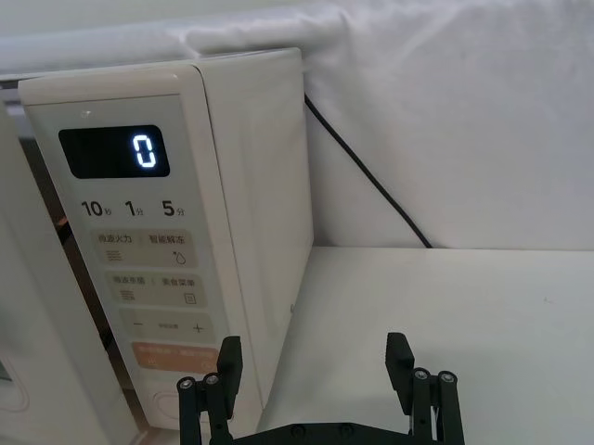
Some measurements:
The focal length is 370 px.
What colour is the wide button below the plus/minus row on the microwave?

It's orange.

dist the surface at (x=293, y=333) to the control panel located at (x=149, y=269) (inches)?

The Euclidean distance from the surface at (x=293, y=333) to the control panel located at (x=149, y=269) measures 8.2 inches.

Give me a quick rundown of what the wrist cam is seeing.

A microwave sits at the left on a pale surface, with its door open and its display lit. A thin cable runs down from behind it against a draped cloth backdrop. Two gripper fingers are visible at the bottom, and the surface to the right of the microwave is clear.

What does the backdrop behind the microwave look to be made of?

Smooth, slightly shiny fabric

